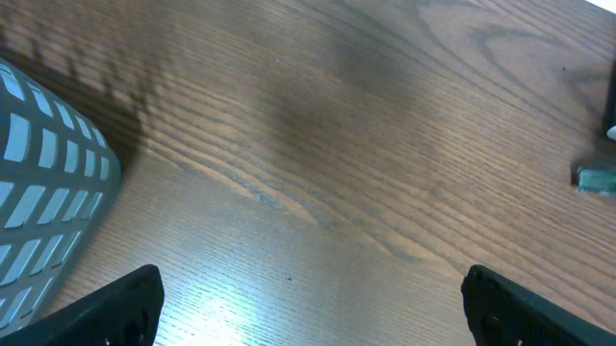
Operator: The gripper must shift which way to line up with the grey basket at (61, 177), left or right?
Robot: To bring the tool in line with the grey basket at (61, 177), nudge it left.
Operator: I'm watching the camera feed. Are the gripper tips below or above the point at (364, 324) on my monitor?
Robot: The gripper tips appear above the point at (364, 324) in the picture.
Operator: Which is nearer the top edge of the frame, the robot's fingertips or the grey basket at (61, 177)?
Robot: The grey basket at (61, 177) is closer to the top edge than the robot's fingertips.
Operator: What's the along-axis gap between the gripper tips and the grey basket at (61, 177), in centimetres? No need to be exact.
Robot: The approach-axis offset between the TCP and the grey basket at (61, 177) is 9 cm.
